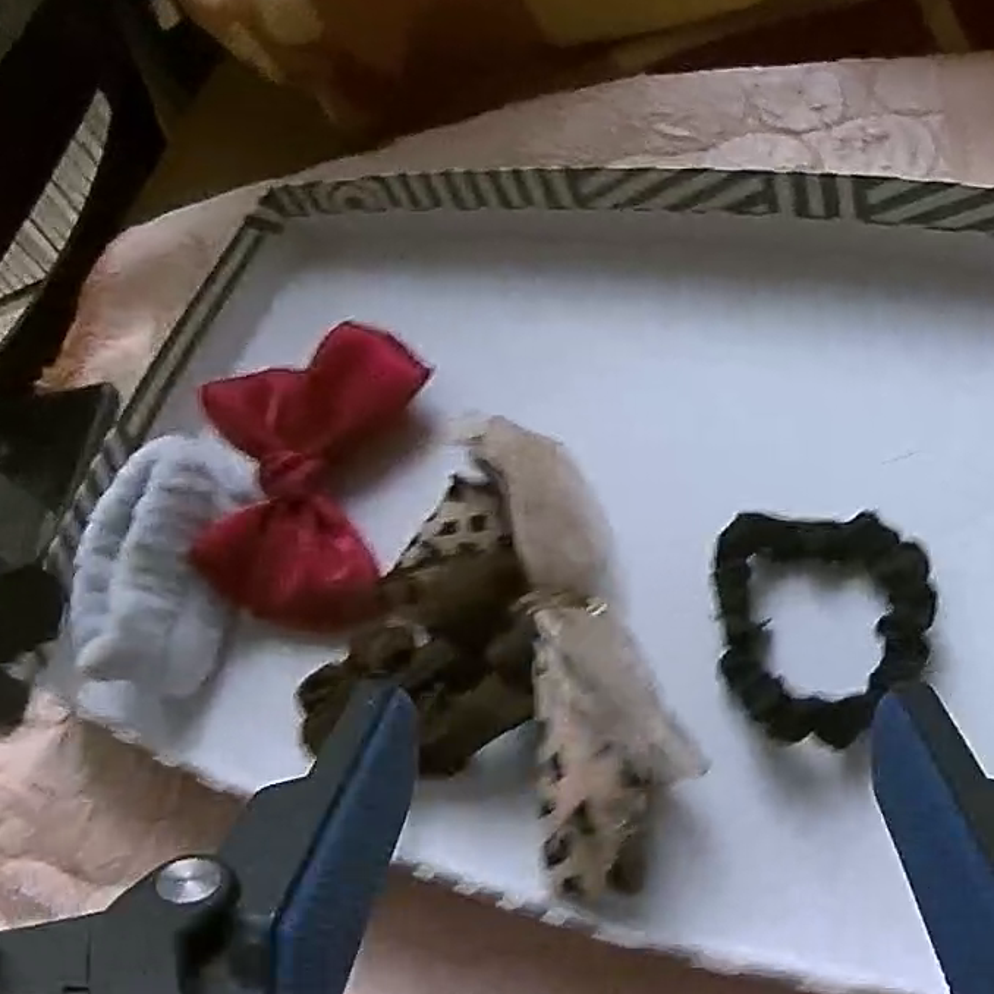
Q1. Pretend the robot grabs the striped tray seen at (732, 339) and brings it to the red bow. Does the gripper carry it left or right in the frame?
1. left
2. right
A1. 1.

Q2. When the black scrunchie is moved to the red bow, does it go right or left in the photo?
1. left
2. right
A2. 1.

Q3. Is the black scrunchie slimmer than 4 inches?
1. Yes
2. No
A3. 1.

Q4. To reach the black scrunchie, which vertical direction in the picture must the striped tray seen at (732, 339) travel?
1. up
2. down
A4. 2.

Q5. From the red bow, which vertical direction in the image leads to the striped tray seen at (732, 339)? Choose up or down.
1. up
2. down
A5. 1.

